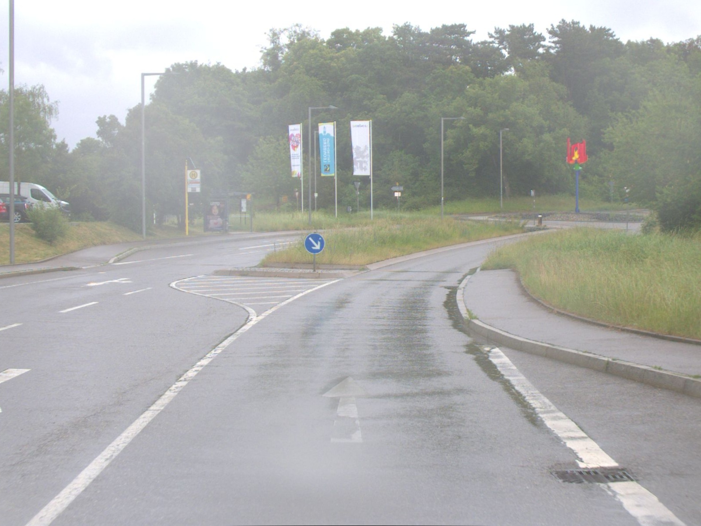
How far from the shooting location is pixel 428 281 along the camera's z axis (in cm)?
4315

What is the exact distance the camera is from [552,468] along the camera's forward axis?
1002cm

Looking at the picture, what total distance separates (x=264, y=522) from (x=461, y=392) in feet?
21.0

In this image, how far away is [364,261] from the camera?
50.3 m

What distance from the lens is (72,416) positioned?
483 inches

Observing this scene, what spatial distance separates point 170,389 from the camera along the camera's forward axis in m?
14.3

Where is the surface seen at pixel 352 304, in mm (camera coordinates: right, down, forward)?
(54, 1176, 43114)

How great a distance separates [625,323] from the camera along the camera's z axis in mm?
20637

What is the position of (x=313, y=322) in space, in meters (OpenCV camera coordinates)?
(-1.05, 1.71, 43.18)

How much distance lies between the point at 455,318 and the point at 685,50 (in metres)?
30.1

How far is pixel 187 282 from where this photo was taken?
35.8 metres

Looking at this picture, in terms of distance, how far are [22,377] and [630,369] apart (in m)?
6.23

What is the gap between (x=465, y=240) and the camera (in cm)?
7677

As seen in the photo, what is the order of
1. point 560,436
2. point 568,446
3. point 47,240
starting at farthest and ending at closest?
point 47,240, point 560,436, point 568,446

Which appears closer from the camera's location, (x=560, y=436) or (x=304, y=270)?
(x=560, y=436)

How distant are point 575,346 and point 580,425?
238 inches

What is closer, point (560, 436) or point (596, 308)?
point (560, 436)

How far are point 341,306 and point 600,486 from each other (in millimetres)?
33757

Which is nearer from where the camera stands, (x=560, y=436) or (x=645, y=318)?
(x=560, y=436)

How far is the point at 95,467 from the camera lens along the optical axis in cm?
971

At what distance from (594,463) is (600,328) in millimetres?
10676

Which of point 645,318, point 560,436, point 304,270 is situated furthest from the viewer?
point 304,270

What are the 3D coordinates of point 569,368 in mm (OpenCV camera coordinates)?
(2453, 1170, 16818)
